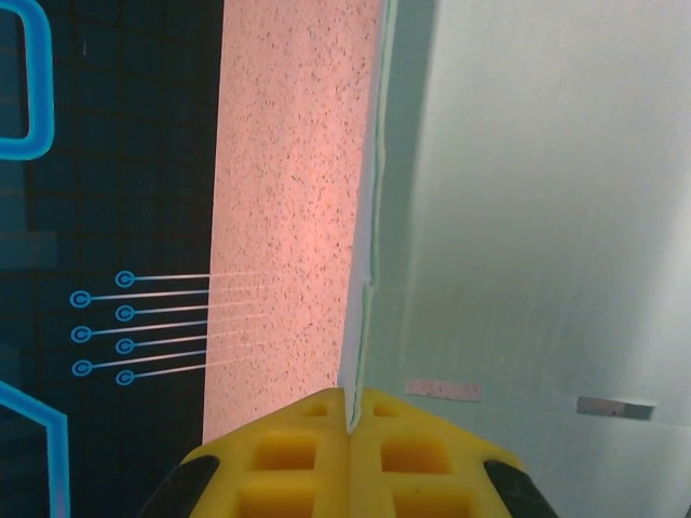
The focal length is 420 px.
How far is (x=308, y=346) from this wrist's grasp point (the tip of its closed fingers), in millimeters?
199

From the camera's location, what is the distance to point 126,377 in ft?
1.472

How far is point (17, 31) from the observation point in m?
0.334

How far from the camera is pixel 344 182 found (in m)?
0.247

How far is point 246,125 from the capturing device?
0.368 meters

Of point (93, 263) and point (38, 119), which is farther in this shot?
point (93, 263)

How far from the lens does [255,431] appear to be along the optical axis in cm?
7.1

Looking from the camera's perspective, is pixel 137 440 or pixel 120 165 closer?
pixel 120 165

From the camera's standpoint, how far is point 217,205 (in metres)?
0.438

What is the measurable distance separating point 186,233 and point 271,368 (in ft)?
0.622

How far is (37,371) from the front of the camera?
40.1cm

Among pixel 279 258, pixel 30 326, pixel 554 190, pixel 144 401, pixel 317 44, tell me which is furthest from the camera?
pixel 144 401

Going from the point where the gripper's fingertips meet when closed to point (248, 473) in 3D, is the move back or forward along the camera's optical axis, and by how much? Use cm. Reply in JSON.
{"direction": "back", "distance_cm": 3.3}

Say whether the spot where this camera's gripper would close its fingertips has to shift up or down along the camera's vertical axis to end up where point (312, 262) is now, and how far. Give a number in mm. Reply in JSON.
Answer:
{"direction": "up", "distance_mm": 31}

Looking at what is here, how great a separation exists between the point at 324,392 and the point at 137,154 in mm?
390

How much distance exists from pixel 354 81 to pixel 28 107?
0.294m

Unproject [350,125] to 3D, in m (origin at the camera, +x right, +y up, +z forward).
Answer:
(0.003, 0.076, 0.241)

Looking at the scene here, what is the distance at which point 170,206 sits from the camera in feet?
1.405

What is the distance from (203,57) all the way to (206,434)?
41.7 cm

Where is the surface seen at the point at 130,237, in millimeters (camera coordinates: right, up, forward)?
(-214, 20, 416)

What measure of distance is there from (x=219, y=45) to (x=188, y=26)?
32 millimetres

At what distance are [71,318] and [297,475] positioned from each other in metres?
0.435

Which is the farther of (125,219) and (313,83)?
(125,219)

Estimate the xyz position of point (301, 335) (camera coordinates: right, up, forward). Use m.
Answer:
(-0.031, -0.054, 0.295)

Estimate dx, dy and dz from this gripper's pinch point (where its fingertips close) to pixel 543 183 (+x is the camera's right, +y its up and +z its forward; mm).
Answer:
(59, 57, 34)

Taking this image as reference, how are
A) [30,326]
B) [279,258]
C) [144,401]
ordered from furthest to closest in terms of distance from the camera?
[144,401] > [30,326] > [279,258]

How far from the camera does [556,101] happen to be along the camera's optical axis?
0.126 meters
